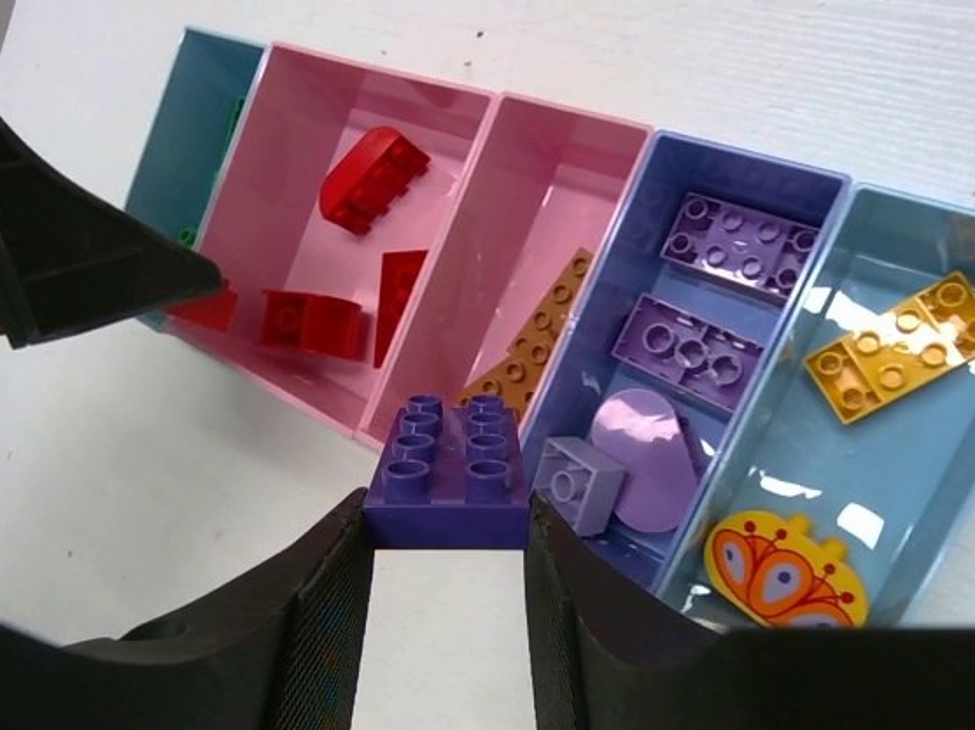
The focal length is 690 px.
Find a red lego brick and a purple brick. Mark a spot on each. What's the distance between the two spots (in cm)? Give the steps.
Red lego brick: at (375, 174), depth ≈ 37.6 cm
Purple brick: at (666, 342), depth ≈ 31.3 cm
Gap in the image plane ≈ 17.4 cm
Depth gap = 37.6 − 31.3 = 6.3 cm
Total distance = √(gap in the image plane² + depth gap²) = √(17.4² + 6.3²) = 18.5 cm
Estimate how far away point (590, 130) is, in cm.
29.3
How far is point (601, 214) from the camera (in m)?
0.345
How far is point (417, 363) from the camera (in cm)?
32.8
